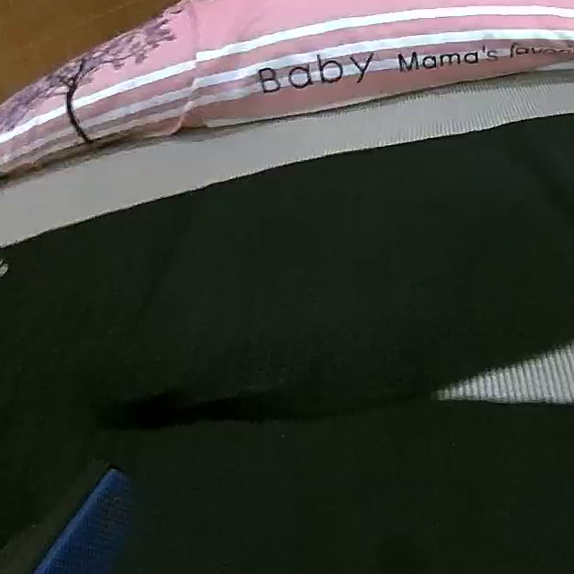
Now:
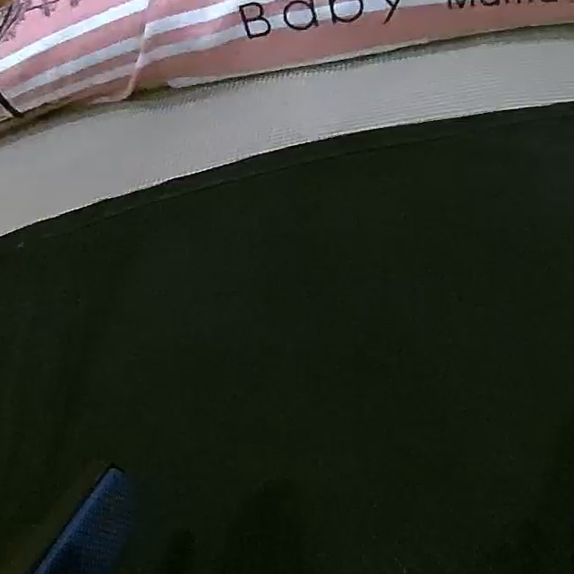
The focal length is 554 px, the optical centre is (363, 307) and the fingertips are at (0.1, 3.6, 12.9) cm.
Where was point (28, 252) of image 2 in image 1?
[87, 237]
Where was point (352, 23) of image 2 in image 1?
[335, 83]
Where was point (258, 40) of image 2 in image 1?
[271, 94]
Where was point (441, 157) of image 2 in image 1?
[384, 171]
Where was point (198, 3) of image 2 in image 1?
[231, 66]
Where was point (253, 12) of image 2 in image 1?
[268, 75]
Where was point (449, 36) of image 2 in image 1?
[406, 90]
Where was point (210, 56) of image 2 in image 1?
[237, 105]
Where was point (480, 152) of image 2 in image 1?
[414, 162]
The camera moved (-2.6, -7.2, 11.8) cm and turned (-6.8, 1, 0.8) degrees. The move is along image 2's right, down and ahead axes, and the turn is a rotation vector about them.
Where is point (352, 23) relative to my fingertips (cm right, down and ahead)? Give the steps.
Same point in image 1: (335, 83)
Lens distortion: too large to triangulate
Depth ≈ 28.0 cm
Right of the camera ≈ -0.6 cm
Down from the camera ≈ -15.8 cm
Offset = (right, down, depth) − fingertips = (-0.6, -15.8, 28.0) − (0.1, 3.6, 12.9) = (-0.7, -19.4, 15.1) cm
Is that point where the fingertips would close? no
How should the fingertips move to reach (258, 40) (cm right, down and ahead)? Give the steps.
Same point in image 1: (271, 94)
Lens distortion: too large to triangulate
Depth ≈ 28.6 cm
Right of the camera ≈ -6.0 cm
Down from the camera ≈ -15.2 cm
Offset = (right, down, depth) − fingertips = (-6.0, -15.2, 28.6) − (0.1, 3.6, 12.9) = (-6.1, -18.8, 15.7) cm
Is that point where the fingertips would close? no
